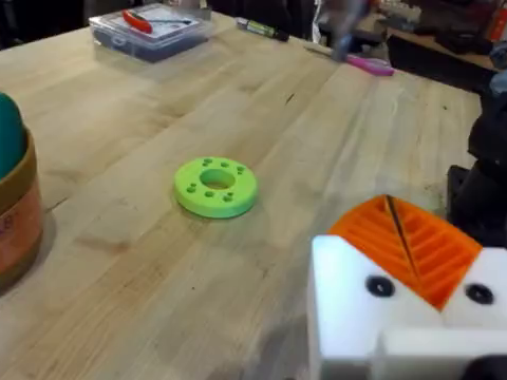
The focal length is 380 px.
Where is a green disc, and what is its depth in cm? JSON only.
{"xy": [216, 181], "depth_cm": 43.3}
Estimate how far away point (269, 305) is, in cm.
33.0
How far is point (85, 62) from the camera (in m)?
0.62
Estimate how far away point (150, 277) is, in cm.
32.8
